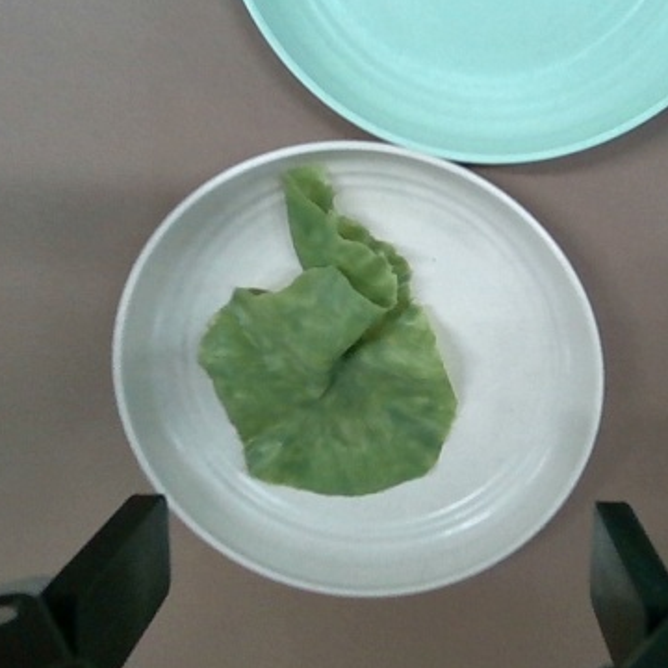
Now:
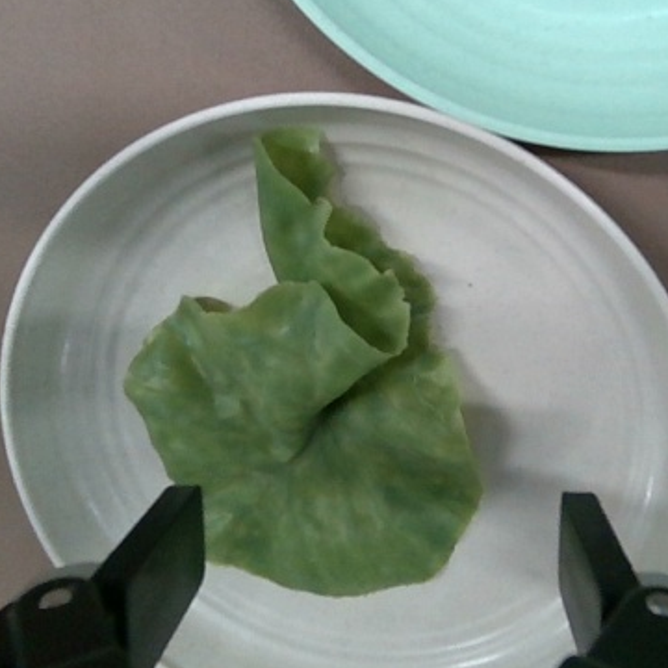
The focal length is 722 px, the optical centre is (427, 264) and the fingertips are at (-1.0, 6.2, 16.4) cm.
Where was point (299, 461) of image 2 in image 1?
[328, 395]
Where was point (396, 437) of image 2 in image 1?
[394, 367]
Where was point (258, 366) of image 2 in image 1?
[297, 328]
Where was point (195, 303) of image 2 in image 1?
[246, 291]
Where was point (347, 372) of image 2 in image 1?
[359, 324]
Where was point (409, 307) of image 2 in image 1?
[396, 277]
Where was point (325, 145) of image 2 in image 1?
[329, 175]
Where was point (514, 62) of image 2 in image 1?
[449, 110]
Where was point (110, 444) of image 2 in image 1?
[187, 402]
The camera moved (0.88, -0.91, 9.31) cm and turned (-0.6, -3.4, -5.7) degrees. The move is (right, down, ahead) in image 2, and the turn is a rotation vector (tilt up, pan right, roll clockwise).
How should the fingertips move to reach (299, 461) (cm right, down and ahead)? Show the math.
In image 1: (328, 395)
Lens distortion: small
With the camera's turn undone = (328, 395) rotated by (0.6, 3.4, 5.7) degrees = (359, 378)
Shift in y = 378 - 461 = -83 px
Pixels from centre = 378 - 264 = 114 px
Depth = (focal length · move down - pixels from centre · move ahead) / shift = (722 · (-0.91) - 114 · 9.31) / (-83) = (-657.02 - 1061.34) / (-83) = -1718.36 / (-83) = 20.7 cm
Right of the camera = (x - centre x) · depth / focal length = (299 - 427) · 20.7 / 722 = -3.7 cm
Down from the camera = (y - centre y) · depth / focal length = (461 - 264) · 20.7 / 722 = 5.6 cm
From the fingertips = (right, down, depth) - fingertips = (-3.7, 5.6, 20.7) - (-1.0, 6.2, 16.4) = (-2.7, -0.6, 4.3) cm
If I closed now, would that point be between the fingertips? no
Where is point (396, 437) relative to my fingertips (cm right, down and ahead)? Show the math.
In image 1: (394, 367)
Lens distortion: small
With the camera's turn undone = (394, 367) rotated by (0.6, 3.4, 5.7) degrees = (427, 358)
Shift in y = 358 - 437 = -79 px
Pixels from centre = 358 - 264 = 94 px
Depth = (focal length · move down - pixels from centre · move ahead) / shift = (722 · (-0.91) - 94 · 9.31) / (-79) = (-657.02 - 875.14) / (-79) = -1532.16 / (-79) = 19.4 cm
Right of the camera = (x - centre x) · depth / focal length = (396 - 427) · 19.4 / 722 = -0.8 cm
Down from the camera = (y - centre y) · depth / focal length = (437 - 264) · 19.4 / 722 = 4.6 cm
From the fingertips = (right, down, depth) - fingertips = (-0.8, 4.6, 19.4) - (-1.0, 6.2, 16.4) = (0.2, -1.6, 3.0) cm
If I closed now, would that point be between the fingertips? no
